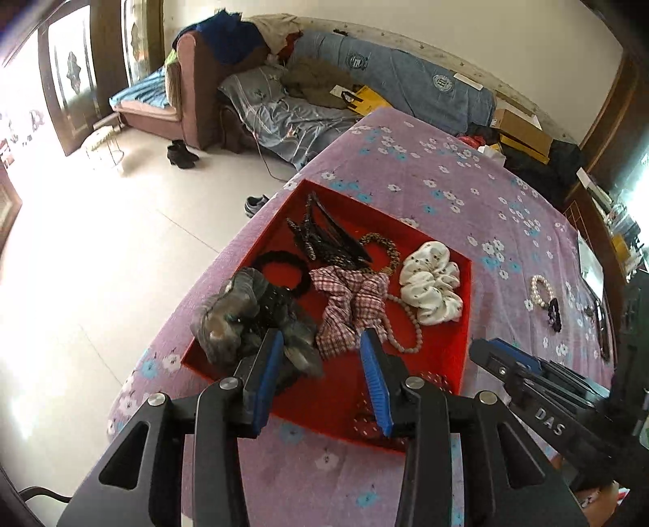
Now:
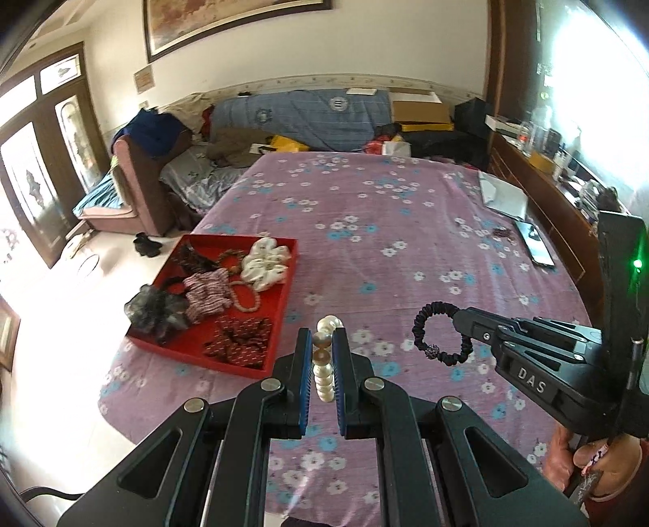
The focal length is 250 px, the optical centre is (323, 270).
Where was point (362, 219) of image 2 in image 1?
[506, 249]
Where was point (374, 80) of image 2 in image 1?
[483, 76]
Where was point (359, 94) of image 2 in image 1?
[466, 83]
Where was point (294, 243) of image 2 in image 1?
[466, 263]
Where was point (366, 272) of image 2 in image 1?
[514, 325]
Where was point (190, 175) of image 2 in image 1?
[257, 94]
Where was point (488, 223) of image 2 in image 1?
[582, 296]
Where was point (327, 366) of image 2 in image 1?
out of view
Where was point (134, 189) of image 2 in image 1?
[187, 91]
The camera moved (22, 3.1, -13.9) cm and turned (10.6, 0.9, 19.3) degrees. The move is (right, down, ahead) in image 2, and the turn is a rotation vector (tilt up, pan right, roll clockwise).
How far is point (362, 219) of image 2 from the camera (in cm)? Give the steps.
In image 1: (506, 249)
Lens distortion: too large to triangulate
Estimated depth ~ 50.9 cm
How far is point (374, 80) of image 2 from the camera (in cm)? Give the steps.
In image 1: (483, 76)
Lens distortion: too large to triangulate
Estimated depth ~ 142.0 cm
